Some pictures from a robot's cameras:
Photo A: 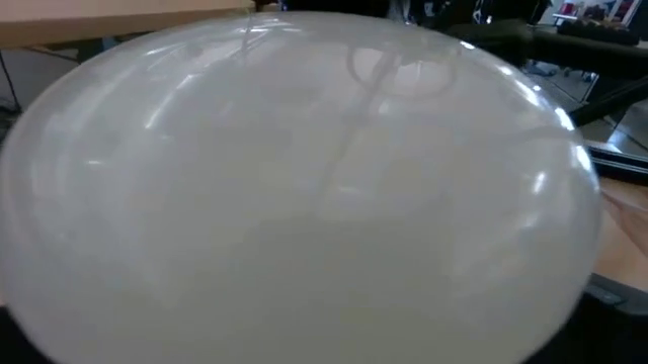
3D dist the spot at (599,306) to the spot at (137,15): 606 millimetres
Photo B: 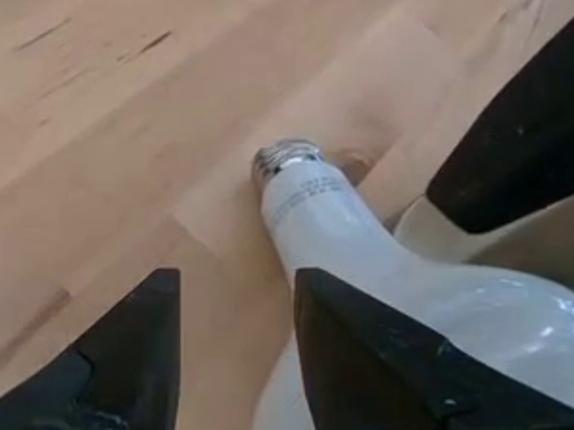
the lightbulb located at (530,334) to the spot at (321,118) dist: 132 millimetres
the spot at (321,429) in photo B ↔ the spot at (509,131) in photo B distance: 49 millimetres
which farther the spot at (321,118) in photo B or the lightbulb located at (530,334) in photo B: the spot at (321,118) in photo B
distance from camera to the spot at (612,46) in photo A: 667 millimetres
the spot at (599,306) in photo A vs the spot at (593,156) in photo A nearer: the spot at (599,306) in photo A
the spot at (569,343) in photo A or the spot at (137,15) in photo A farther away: the spot at (137,15) in photo A
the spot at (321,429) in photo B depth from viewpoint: 95 millimetres
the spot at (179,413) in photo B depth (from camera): 182 millimetres
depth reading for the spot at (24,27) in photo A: 355 millimetres
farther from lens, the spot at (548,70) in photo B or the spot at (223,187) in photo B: the spot at (223,187) in photo B
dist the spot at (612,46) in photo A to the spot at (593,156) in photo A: 351 millimetres
